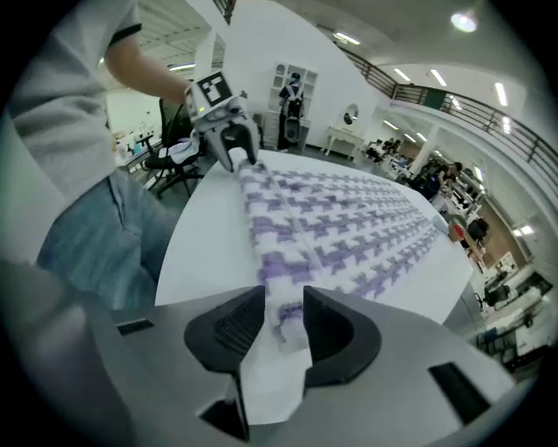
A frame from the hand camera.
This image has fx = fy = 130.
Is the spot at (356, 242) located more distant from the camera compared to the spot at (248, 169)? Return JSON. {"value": false}
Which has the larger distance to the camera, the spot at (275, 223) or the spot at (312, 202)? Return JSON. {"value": "spot at (312, 202)"}
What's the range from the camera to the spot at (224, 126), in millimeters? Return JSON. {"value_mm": 206}
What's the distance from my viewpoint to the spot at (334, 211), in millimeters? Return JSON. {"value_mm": 257}
